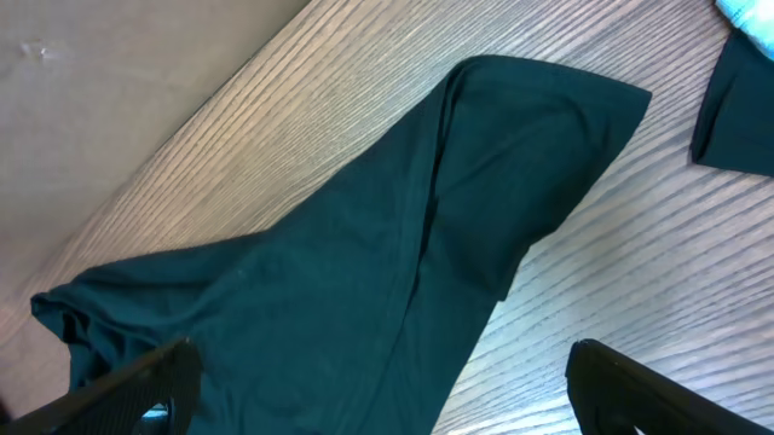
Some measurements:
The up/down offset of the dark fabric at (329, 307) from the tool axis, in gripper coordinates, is 151 millimeters down.
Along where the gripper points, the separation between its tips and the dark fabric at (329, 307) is 215 millimeters.
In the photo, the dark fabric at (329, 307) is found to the left of the gripper.
